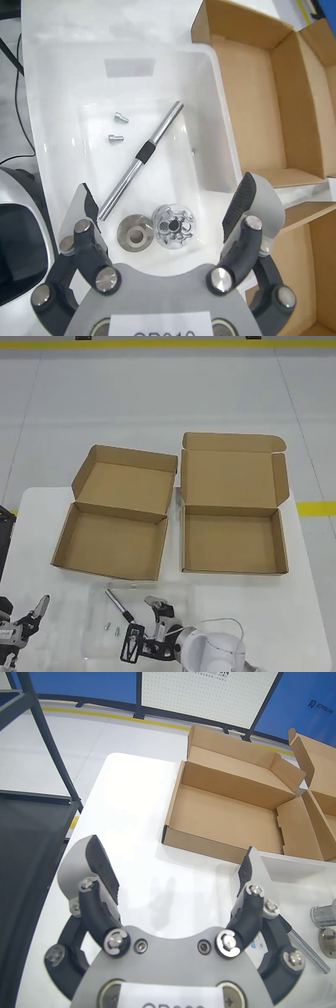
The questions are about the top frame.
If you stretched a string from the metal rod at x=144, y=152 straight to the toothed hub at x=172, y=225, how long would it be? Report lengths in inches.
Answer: Straight line: 4.5 inches.
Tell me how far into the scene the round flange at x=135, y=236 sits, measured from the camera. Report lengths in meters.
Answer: Somewhere near 0.230 meters.
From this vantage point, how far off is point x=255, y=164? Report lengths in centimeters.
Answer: 31.4 centimeters.
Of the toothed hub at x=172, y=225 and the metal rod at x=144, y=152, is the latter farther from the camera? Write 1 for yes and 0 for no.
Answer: 1
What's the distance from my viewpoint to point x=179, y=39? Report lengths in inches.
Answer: I'd estimate 11.2 inches.
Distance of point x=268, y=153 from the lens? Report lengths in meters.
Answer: Approximately 0.324 meters.
